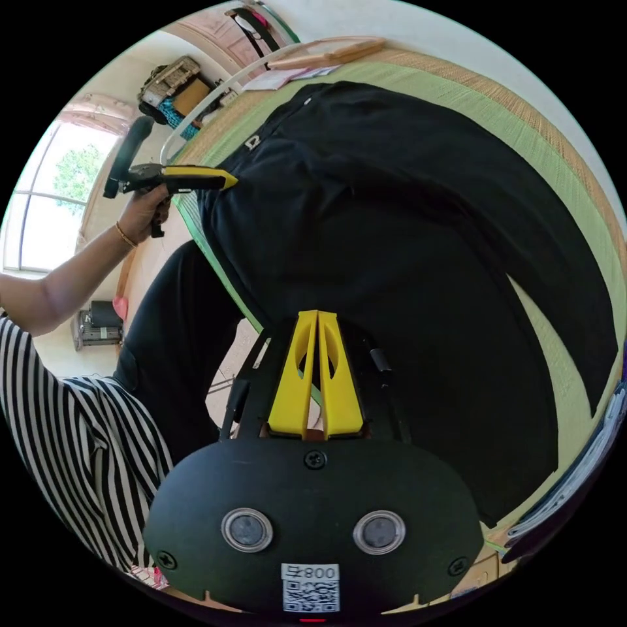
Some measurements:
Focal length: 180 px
more distant: the spot at pixel x=277, y=196 or the spot at pixel x=215, y=221 = spot at pixel x=215, y=221
nearest pick (the spot at pixel x=458, y=263, the spot at pixel x=169, y=251) = spot at pixel x=458, y=263
the spot at pixel x=176, y=272 depth (millimetres) = 245
the spot at pixel x=243, y=285 vs the spot at pixel x=407, y=473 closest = spot at pixel x=407, y=473
